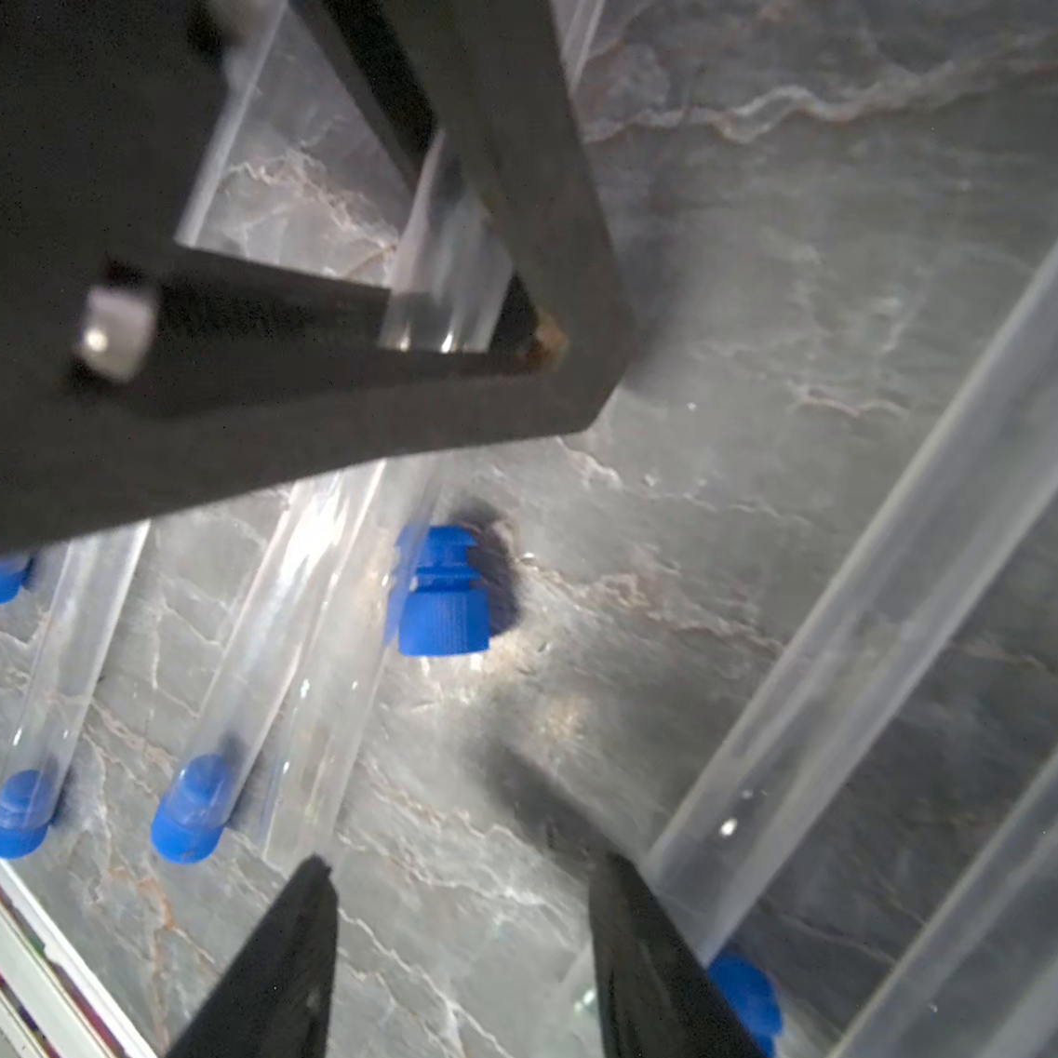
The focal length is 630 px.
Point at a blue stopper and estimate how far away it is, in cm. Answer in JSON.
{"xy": [445, 618], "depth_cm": 10.3}
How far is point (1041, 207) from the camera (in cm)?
7.7
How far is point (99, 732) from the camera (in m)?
0.168
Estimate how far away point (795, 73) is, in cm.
8.6
